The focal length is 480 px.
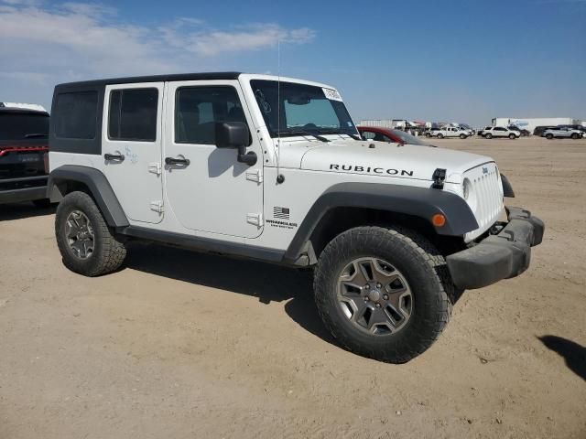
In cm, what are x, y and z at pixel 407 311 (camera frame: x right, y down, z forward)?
(78, 63, 328)

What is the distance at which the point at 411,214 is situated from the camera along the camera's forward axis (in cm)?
313

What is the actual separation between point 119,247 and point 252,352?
224cm

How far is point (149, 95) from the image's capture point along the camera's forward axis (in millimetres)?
4469

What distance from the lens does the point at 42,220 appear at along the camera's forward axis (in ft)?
27.1

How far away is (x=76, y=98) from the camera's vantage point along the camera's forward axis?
5.17 metres

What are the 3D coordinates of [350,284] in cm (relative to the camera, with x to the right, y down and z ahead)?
(41, 47, 346)

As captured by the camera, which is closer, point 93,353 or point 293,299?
point 93,353

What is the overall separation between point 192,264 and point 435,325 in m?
3.31

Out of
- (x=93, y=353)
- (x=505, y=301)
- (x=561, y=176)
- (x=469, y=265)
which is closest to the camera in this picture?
(x=469, y=265)

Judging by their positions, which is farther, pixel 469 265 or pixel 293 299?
pixel 293 299

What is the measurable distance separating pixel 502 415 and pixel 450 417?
0.98 feet

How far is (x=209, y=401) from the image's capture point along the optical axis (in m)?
2.94

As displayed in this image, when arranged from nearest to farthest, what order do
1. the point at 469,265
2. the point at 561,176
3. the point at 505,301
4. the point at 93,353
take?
the point at 469,265, the point at 93,353, the point at 505,301, the point at 561,176

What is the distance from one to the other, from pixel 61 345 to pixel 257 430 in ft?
6.06

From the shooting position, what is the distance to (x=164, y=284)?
16.3 ft

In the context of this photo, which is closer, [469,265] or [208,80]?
[469,265]

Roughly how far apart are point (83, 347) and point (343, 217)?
220cm

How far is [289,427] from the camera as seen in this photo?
2.70 metres

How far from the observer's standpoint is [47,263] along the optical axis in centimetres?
570

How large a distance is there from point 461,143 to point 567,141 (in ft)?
31.5

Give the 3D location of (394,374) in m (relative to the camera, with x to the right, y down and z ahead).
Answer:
(0.68, 1.05, 3.24)

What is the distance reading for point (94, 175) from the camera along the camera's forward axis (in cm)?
485
